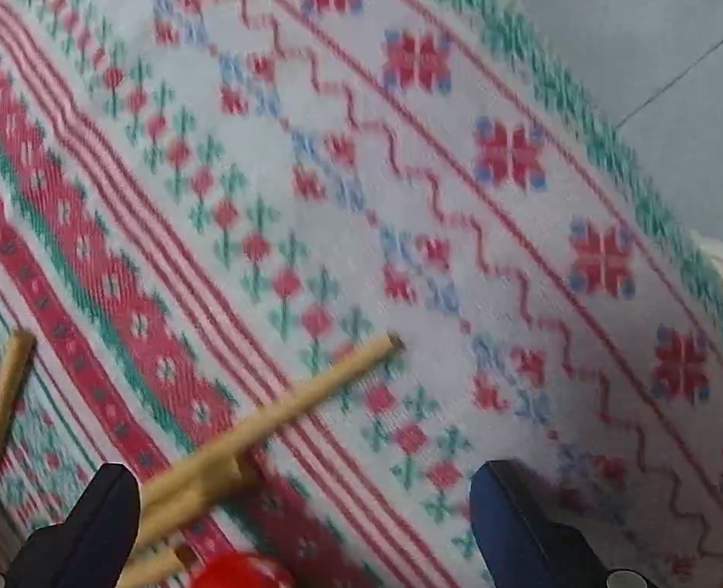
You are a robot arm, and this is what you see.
Operator: As seen in the photo, which lies farther from the camera: pixel (447,563) or pixel (48,503)?
Robot: Pixel (48,503).
Operator: So is pixel (124,120) further from the camera than 300 mm, would you say?
Robot: No.
Operator: Quick one: depth of pixel (182,277)?
Robot: About 121 mm.
